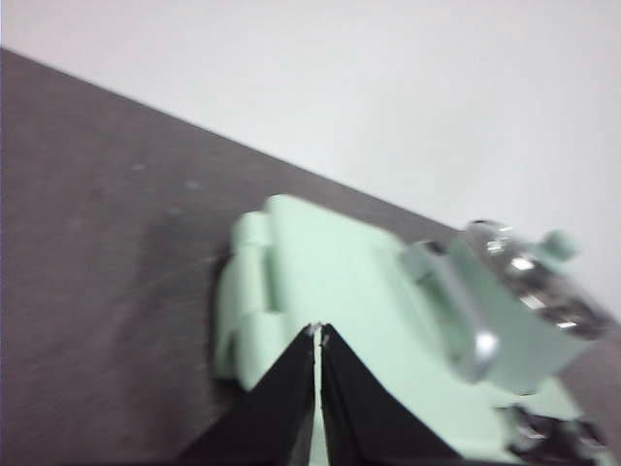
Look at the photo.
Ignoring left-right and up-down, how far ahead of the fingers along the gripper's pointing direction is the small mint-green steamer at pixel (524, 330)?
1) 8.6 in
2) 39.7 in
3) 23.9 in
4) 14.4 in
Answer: 1) 8.6 in
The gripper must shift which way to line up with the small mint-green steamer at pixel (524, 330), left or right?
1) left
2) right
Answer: 2) right
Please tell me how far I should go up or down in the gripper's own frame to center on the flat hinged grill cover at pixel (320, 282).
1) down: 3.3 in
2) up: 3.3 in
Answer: 1) down: 3.3 in
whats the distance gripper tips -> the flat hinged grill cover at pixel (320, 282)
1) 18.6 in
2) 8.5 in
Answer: 2) 8.5 in
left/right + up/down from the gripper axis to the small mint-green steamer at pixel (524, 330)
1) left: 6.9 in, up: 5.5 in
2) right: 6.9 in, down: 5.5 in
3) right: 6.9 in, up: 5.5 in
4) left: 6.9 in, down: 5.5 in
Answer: 2) right: 6.9 in, down: 5.5 in
